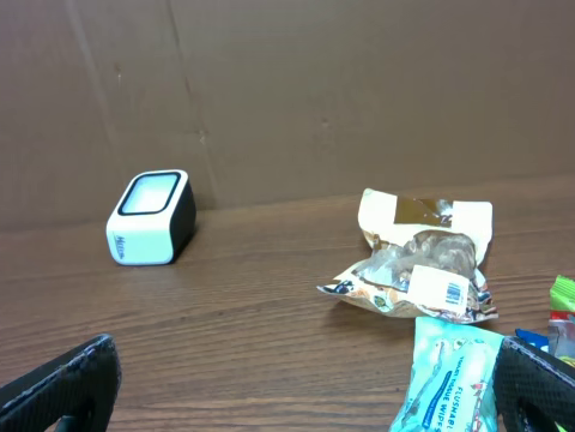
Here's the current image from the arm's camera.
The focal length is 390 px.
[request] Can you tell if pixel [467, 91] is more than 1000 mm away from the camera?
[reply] No.
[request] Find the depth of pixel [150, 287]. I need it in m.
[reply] 0.470 m.
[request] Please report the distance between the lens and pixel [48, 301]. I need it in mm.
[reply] 474 mm.
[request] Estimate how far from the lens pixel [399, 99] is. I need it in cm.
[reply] 57.3 cm.
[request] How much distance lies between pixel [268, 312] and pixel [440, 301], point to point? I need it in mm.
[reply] 166 mm.
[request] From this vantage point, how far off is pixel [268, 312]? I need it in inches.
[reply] 15.6 in.
